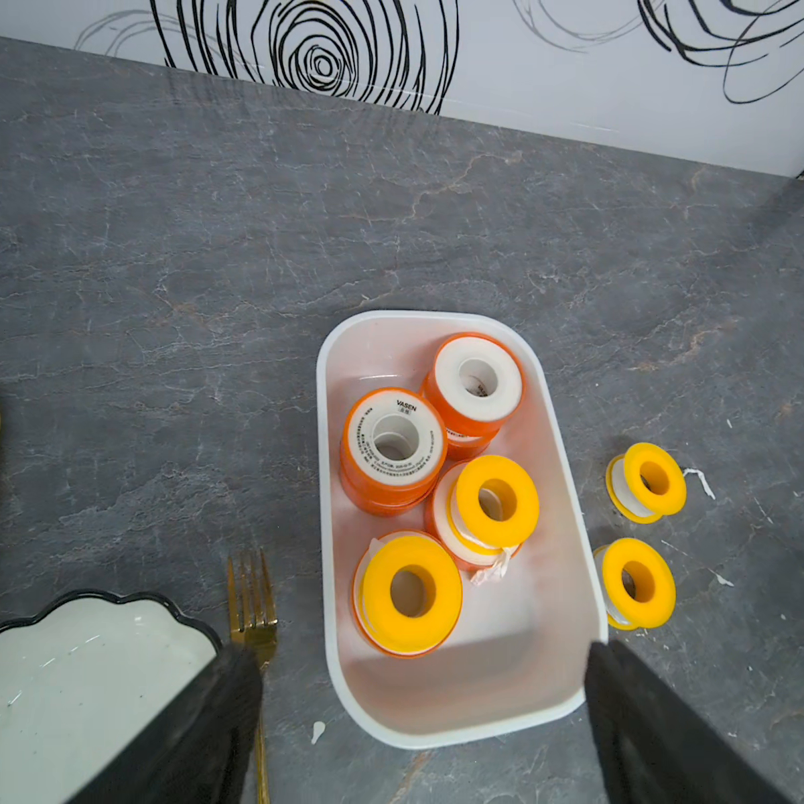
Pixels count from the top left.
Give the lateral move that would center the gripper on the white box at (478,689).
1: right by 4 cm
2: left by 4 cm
1: right by 4 cm

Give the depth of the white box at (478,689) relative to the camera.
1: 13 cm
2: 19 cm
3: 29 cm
3: 29 cm

